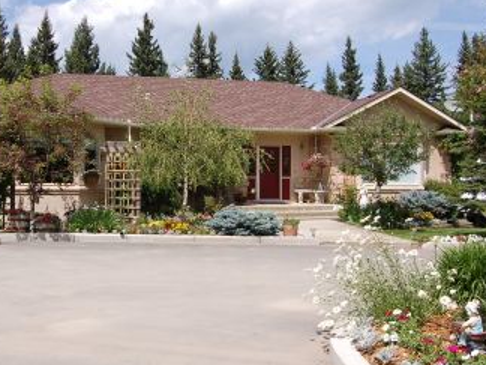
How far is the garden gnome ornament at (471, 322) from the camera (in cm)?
472.7
